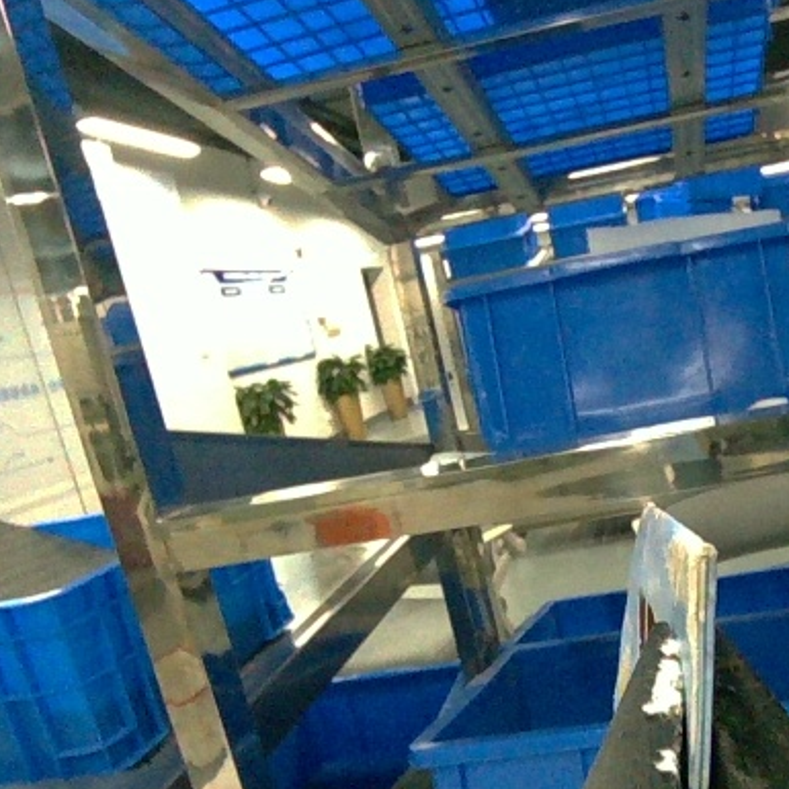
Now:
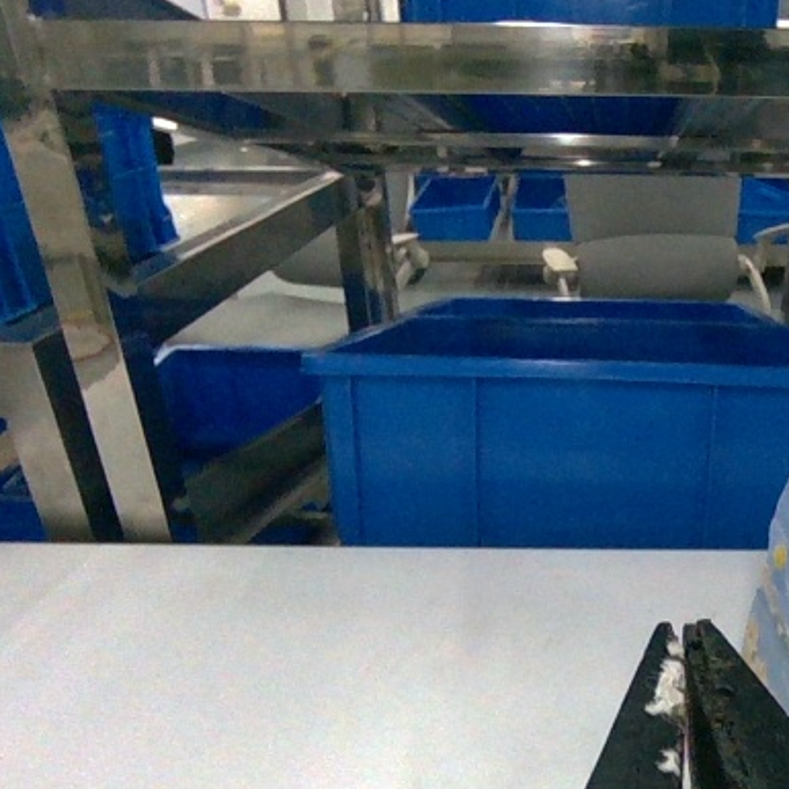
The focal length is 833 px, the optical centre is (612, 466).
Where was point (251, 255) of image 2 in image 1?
[357, 617]
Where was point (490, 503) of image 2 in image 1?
out of view
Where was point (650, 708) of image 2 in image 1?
on the gripper
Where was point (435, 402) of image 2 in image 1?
[545, 779]
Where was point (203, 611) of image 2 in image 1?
out of view
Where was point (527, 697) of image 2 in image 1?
out of view
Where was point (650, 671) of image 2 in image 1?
on the gripper
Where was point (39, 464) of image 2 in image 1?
out of view
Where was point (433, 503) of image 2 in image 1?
out of view
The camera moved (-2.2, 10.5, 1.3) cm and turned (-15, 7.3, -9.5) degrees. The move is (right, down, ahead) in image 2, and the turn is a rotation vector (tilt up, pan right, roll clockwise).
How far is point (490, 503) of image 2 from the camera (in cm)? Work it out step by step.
Match in image 1: out of view, so can't triangulate
Depth ~ 69.7 cm
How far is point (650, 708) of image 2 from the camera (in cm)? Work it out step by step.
Match in image 1: it moves with the camera, so can't triangulate
Depth ~ 8.1 cm
